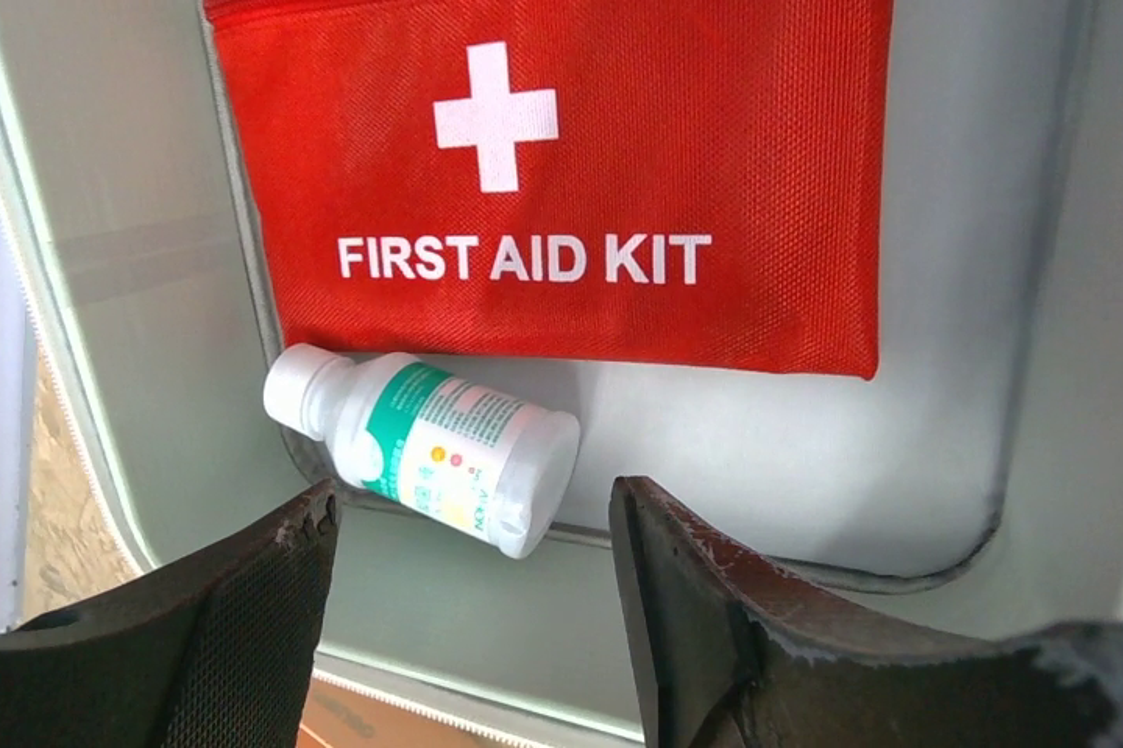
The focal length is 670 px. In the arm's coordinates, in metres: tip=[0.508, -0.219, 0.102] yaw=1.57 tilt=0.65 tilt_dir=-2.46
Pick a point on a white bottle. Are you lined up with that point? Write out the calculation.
White bottle: pixel (465, 452)
Going straight down, the gripper lands at: (597, 391)
Error right in the picture ≈ -0.024 m
Error up in the picture ≈ -0.008 m
Picture right, in the arm's axes = (cos(yaw), sin(yaw)) = (cos(1.57), sin(1.57)) = (0.001, 1.000)
Picture up, in the arm's axes = (-sin(yaw), cos(yaw)) = (-1.000, 0.001)
Move = error right * picture right + error up * picture up = -0.024 * (0.001, 1.000) + (-0.008) * (-1.000, 0.001) = (0.008, -0.024) m
Goal = tip + move = (0.508, -0.219) + (0.008, -0.024) = (0.516, -0.243) m
Distance to move = sqrt(0.008^2 + (-0.024)^2) = 0.025 m
Lined up (within 0.02 m)? 0.025 >= 0.02, so no
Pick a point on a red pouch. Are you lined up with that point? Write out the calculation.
Red pouch: pixel (565, 178)
Going straight down, the gripper lands at: (597, 391)
Error right in the picture ≈ -0.004 m
Error up in the picture ≈ 0.065 m
Picture right, in the arm's axes = (cos(yaw), sin(yaw)) = (cos(1.57), sin(1.57)) = (0.001, 1.000)
Picture up, in the arm's axes = (-sin(yaw), cos(yaw)) = (-1.000, 0.001)
Move = error right * picture right + error up * picture up = -0.004 * (0.001, 1.000) + 0.065 * (-1.000, 0.001) = (-0.065, -0.004) m
Goal = tip + move = (0.508, -0.219) + (-0.065, -0.004) = (0.443, -0.223) m
Distance to move = sqrt((-0.065)^2 + (-0.004)^2) = 0.065 m
Lined up (within 0.02 m)? 0.065 >= 0.02, so no
